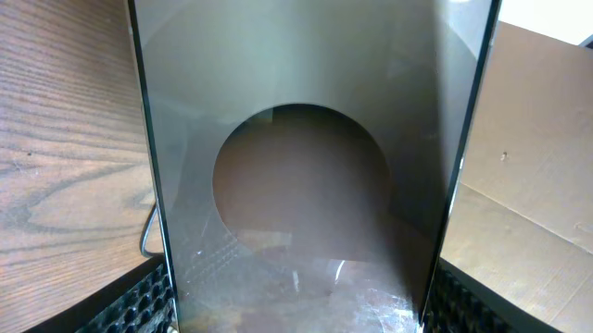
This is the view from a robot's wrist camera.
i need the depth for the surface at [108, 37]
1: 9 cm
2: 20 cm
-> 2: 20 cm
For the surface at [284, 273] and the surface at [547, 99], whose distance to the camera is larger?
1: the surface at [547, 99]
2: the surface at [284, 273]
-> 1: the surface at [547, 99]
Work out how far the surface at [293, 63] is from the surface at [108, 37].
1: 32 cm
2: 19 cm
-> 2: 19 cm
